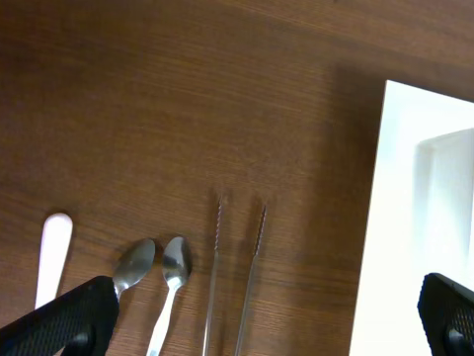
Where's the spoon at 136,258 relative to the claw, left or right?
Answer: For the spoon at 136,258, it's left.
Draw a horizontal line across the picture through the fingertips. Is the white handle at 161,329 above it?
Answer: No.
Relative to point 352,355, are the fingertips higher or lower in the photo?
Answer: The fingertips are higher in the photo.
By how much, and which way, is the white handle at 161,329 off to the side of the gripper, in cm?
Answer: Around 9.1cm to the left.
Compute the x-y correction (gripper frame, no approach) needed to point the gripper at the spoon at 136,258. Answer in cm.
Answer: The gripper should go 11.3cm to the left and 10.7cm down.
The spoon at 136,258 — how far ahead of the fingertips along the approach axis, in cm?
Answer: Approximately 14.1cm.
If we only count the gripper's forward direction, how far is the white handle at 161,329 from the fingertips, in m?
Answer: It's 0.113m.
